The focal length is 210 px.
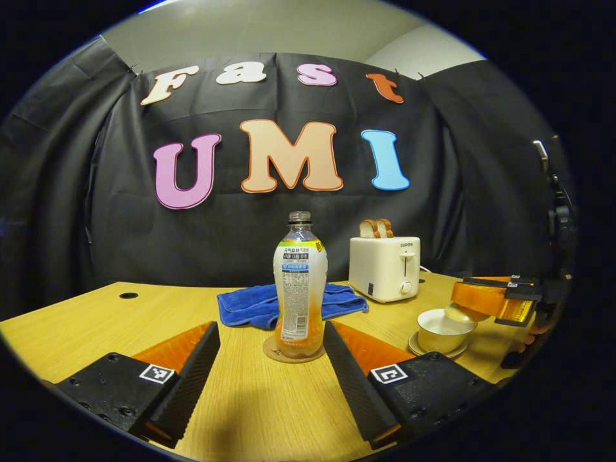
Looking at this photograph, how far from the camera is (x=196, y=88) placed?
0.608 metres

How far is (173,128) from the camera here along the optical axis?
587 millimetres

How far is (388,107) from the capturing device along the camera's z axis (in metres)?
0.747

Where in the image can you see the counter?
(74, 327)

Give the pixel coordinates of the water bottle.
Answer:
(299, 289)

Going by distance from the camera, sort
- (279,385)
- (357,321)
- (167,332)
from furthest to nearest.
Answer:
(357,321) > (167,332) > (279,385)

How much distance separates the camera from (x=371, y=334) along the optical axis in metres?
0.280

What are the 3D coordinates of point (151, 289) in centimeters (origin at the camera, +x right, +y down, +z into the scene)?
(-46.0, 20.1, 46.2)

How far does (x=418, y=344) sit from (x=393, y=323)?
0.108 meters

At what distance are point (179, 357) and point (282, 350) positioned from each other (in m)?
0.184

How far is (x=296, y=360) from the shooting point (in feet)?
0.705

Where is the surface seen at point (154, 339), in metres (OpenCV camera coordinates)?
(-0.228, 0.195, 0.208)

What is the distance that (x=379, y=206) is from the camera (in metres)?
0.724

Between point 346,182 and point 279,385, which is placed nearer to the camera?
point 279,385

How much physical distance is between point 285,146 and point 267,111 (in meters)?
0.203

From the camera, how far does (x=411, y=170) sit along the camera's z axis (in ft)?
2.387

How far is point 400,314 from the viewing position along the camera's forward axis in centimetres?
34.7

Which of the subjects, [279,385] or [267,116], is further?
[267,116]

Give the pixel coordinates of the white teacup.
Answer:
(443, 330)

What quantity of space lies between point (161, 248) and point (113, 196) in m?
0.289

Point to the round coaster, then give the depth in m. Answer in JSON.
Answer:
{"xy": [292, 354], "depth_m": 0.217}
